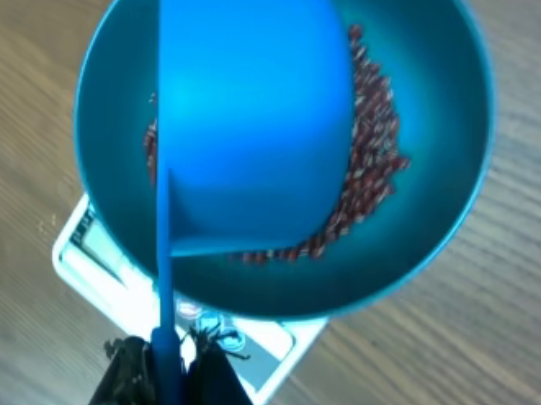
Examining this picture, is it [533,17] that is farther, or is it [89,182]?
[533,17]

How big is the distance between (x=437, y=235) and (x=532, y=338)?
0.129 m

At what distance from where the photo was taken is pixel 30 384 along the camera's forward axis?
32.9 centimetres

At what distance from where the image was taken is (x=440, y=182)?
231 mm

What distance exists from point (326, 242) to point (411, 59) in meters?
0.094

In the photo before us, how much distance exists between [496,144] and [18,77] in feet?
0.970

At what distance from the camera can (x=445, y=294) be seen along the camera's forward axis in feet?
0.998

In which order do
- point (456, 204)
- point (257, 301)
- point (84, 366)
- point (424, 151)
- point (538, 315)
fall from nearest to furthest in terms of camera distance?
point (456, 204) < point (257, 301) < point (424, 151) < point (538, 315) < point (84, 366)

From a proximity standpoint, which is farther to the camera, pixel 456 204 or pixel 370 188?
pixel 370 188

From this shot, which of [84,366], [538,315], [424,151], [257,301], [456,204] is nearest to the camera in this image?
[456,204]

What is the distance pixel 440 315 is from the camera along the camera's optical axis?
0.999 feet

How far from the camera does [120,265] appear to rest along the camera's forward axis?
0.307m

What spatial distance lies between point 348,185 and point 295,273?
5.0 centimetres

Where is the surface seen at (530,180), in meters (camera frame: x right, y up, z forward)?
(0.134, 0.012, 0.301)

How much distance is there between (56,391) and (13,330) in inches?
1.90

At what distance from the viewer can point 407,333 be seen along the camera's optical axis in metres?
0.306

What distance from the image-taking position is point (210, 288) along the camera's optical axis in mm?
233

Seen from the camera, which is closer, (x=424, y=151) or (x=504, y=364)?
(x=424, y=151)

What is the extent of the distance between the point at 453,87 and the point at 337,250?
9.0 centimetres

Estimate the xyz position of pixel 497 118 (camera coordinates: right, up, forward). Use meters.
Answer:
(0.120, 0.046, 0.303)

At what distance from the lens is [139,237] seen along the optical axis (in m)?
0.236

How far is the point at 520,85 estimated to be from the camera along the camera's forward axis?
30.2cm

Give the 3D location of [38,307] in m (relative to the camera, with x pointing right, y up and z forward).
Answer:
(-0.151, -0.069, 0.330)
